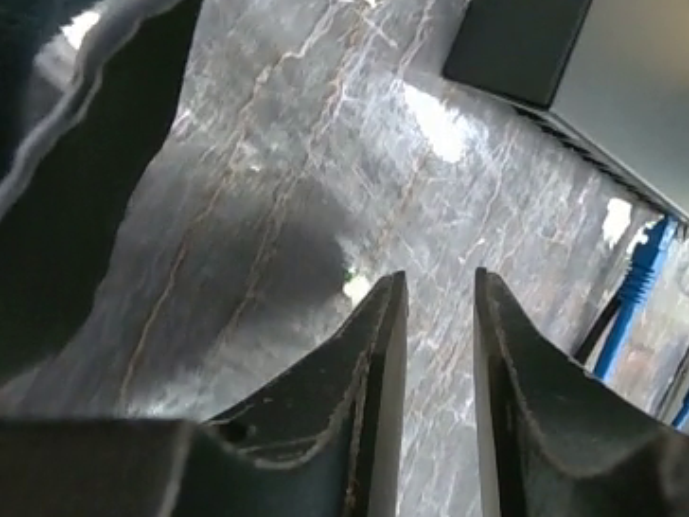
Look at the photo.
Checking the point at (627, 106) against the point at (538, 269), the one with less depth is the point at (627, 106).
The vector from the point at (235, 374) to the point at (627, 106) has a length of 10.1 cm.
Seen from the camera, the point at (235, 374) lies further off than the point at (97, 447) by about 10.1 cm.
When the point at (464, 260) and the point at (351, 106) are compared by camera distance, the farther is the point at (464, 260).
The distance from the camera to the point at (529, 42) is 13.5 cm.
